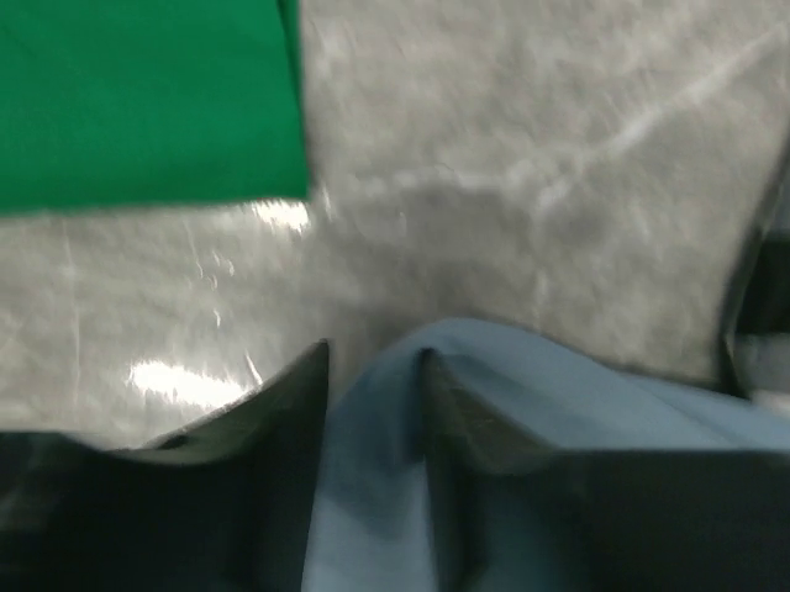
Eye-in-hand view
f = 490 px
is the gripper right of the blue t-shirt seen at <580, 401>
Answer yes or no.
No
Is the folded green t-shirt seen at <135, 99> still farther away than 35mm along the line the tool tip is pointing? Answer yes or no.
Yes
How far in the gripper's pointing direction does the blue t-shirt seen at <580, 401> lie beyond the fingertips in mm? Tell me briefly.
Close to 8mm.
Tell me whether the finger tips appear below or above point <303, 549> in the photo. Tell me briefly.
In the photo, the finger tips are above point <303, 549>.
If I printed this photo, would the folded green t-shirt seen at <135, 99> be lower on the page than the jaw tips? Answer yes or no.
No.
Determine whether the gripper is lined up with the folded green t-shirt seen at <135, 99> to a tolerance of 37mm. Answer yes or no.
No
